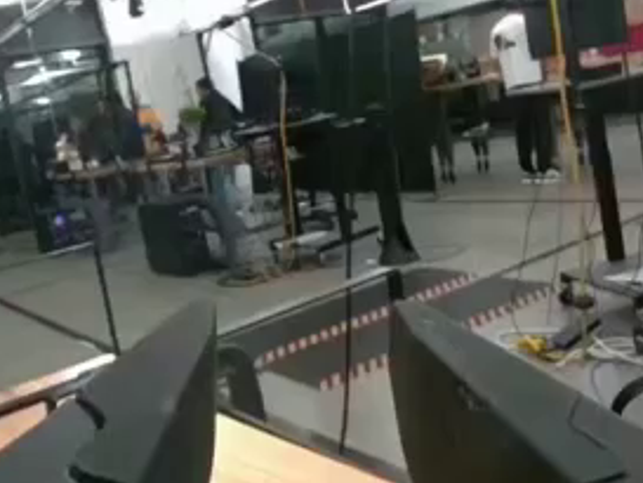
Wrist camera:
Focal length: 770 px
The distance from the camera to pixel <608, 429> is 0.07 meters.
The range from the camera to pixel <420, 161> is 4.93 meters.
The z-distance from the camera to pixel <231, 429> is 0.58 meters.
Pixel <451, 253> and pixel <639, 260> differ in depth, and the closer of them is pixel <639, 260>.
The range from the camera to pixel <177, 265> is 5.26 meters.
